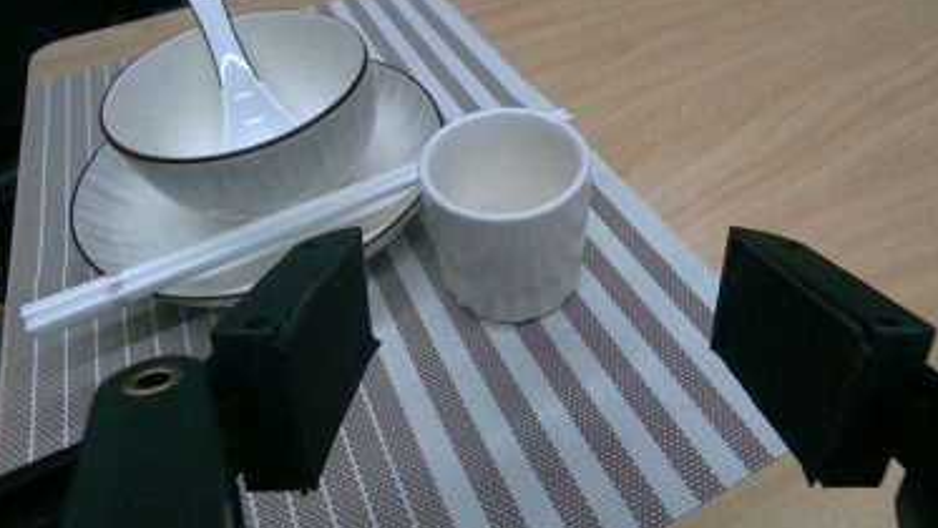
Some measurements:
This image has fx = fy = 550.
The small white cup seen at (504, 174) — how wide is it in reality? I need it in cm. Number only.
6.1

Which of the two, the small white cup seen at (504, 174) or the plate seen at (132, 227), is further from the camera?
plate

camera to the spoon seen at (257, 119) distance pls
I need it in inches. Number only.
10.6

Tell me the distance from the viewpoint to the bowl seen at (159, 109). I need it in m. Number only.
0.260

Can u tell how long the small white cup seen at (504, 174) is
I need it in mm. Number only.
87

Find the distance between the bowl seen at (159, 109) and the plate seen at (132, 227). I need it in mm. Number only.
61

